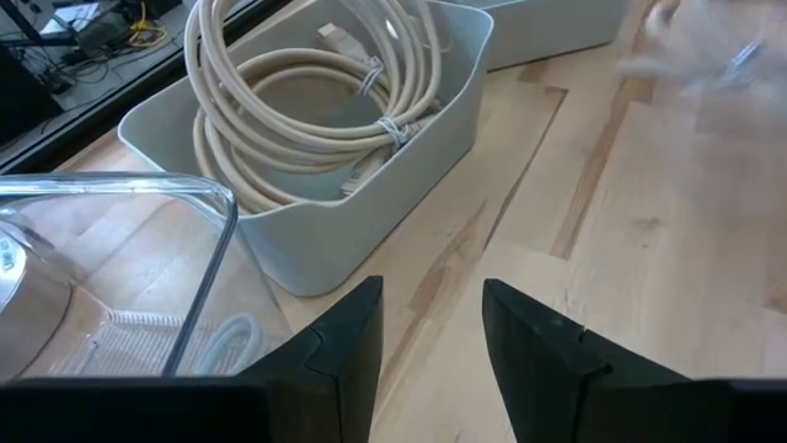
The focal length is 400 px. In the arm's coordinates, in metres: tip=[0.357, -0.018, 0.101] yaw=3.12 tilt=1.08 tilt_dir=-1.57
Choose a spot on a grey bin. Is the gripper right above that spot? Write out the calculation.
Grey bin: pixel (368, 185)
Going straight down, the gripper lands at: (432, 408)
Offset right in the image ≈ -0.026 m
Offset up in the image ≈ 0.086 m
Image right, in the arm's axes = (cos(yaw), sin(yaw)) = (cos(3.12), sin(3.12)) = (-1.000, 0.022)
Image up, in the arm's axes = (-sin(yaw), cos(yaw)) = (-0.022, -1.000)
Move = offset right × image right + offset up × image up = -0.026 × (-1.000, 0.022) + 0.086 × (-0.022, -1.000) = (0.024, -0.087) m
New position = tip + move = (0.357, -0.018) + (0.024, -0.087) = (0.381, -0.105) m
Distance to move = √(0.024² + (-0.087)²) = 0.090 m
Lined up (within 0.02 m)? 0.090 ≥ 0.02, so no
